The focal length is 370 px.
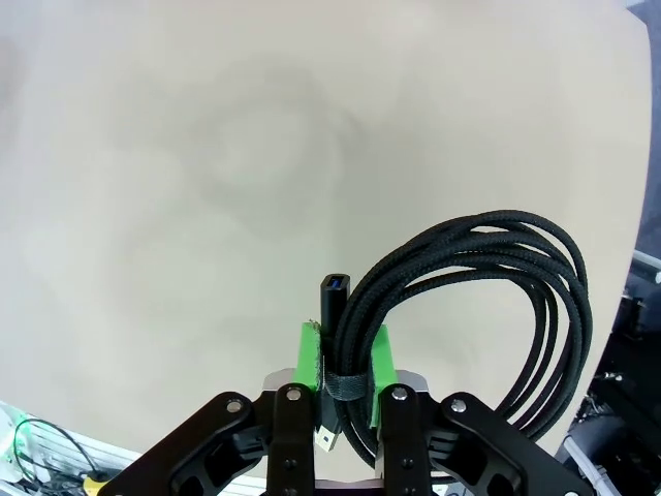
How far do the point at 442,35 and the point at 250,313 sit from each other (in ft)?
0.961

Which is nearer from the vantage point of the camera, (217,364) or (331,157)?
(331,157)

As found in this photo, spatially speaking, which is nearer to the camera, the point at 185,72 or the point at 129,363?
the point at 185,72

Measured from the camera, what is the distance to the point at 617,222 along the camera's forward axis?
1.038 feet

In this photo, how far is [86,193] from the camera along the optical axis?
0.953ft

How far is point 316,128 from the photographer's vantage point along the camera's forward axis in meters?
0.287

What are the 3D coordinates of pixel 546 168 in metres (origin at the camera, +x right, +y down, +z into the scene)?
(0.197, -0.079, 0.301)

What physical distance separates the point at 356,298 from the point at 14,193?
0.380 metres

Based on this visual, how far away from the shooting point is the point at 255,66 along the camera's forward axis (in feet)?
0.892

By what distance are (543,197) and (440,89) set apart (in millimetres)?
138

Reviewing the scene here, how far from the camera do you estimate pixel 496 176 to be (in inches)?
11.86

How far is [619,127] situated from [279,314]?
39.0 centimetres

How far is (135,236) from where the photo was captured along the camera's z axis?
0.303 m

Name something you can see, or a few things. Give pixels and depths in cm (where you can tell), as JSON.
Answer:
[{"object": "braided black cable coil", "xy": [485, 311]}, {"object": "dark plug", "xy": [333, 300], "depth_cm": 13.7}]

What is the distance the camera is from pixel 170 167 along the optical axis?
290 mm

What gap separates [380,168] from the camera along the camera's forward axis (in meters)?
0.297

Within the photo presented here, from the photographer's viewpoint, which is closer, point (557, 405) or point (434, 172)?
point (557, 405)

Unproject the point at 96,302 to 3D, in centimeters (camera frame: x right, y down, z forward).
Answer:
(-23.1, 4.7, 31.7)
